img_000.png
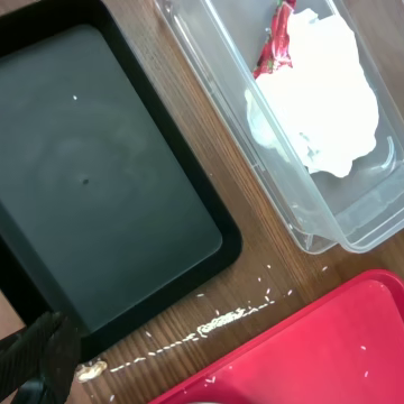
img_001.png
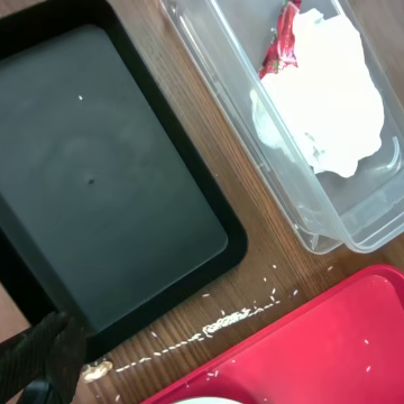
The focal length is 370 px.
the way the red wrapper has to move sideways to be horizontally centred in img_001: left.
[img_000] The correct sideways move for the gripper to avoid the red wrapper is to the left.
